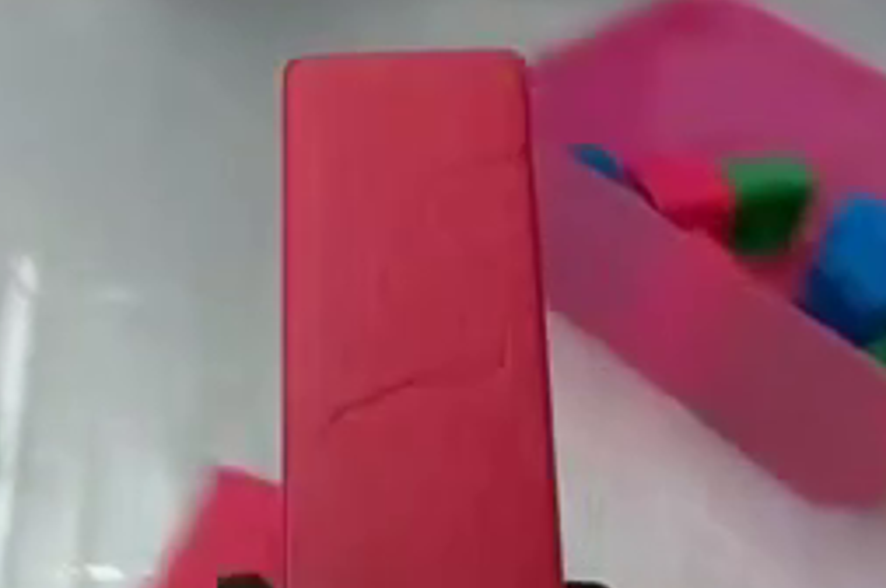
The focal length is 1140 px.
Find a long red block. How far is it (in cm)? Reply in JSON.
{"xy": [407, 369], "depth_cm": 10.3}
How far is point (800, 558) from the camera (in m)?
0.349
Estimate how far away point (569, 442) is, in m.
0.377
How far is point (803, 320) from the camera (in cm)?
32.5
